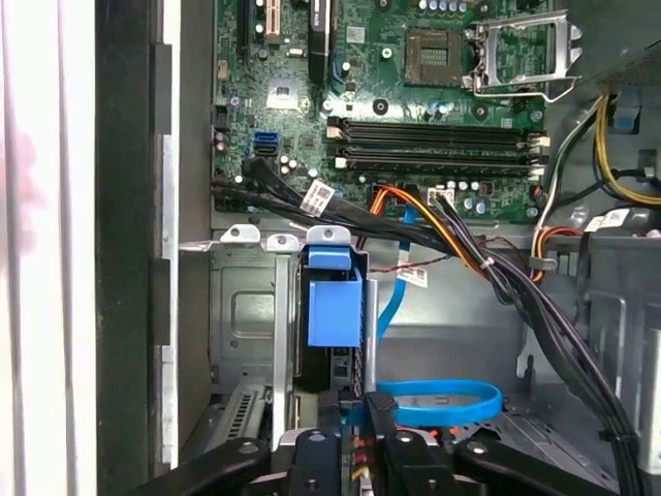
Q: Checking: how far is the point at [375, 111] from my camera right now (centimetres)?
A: 29.8 centimetres
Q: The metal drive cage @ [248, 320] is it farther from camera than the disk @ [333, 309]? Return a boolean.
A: true
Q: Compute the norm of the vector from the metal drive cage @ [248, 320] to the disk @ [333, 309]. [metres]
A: 0.168 metres
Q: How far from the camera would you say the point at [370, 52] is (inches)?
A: 11.7 inches
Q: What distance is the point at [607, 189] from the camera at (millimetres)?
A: 282 millimetres
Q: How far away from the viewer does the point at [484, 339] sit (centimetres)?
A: 32.9 centimetres
